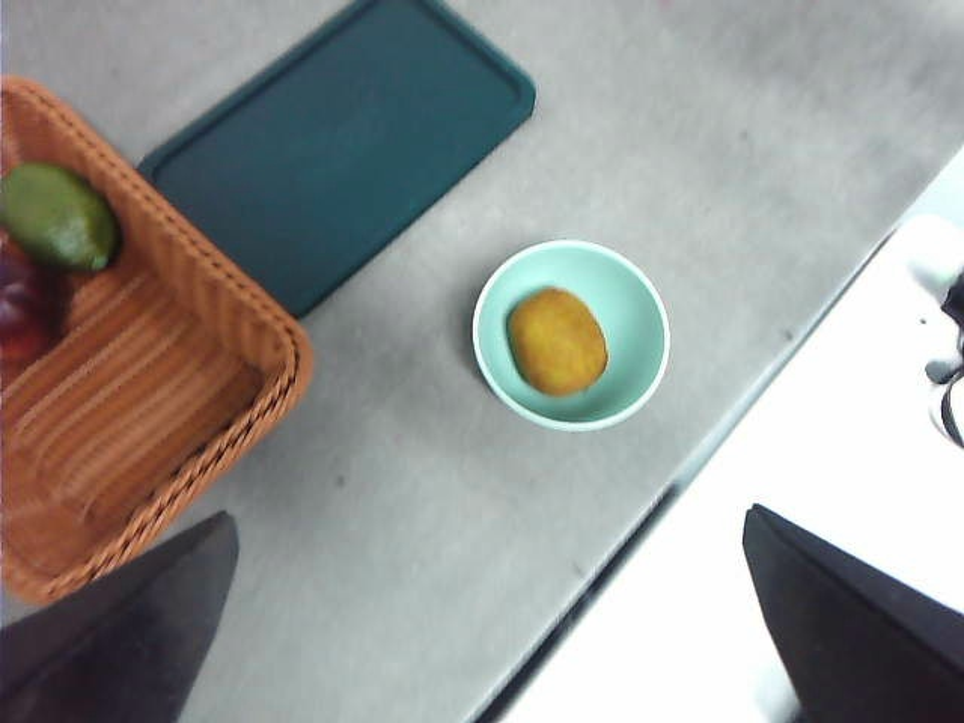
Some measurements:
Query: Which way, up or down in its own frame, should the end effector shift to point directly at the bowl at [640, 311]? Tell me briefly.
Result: It's down.
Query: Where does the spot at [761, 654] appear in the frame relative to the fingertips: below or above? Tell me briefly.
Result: In the frame, the spot at [761, 654] is below the fingertips.
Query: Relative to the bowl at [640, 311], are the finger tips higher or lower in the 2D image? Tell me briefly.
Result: In the 2D image, the finger tips appear lower than the bowl at [640, 311].
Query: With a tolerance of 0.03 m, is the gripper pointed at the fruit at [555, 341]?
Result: no
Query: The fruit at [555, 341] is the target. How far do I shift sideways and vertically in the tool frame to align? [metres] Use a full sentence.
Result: Move the gripper 0.04 m to the right and 0.06 m down.
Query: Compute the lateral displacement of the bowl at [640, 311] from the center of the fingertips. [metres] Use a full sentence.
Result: The arm's lateral step to align the jaws with the bowl at [640, 311] is 0.09 m to the right.
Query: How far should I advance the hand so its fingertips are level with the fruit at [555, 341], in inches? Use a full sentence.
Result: The fruit at [555, 341] lies ahead of the gripper tips, along the gripper axis, by 12 in.
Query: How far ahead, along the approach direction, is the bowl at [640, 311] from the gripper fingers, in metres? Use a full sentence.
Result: The approach depth from the fingertips to the bowl at [640, 311] is about 0.31 m.
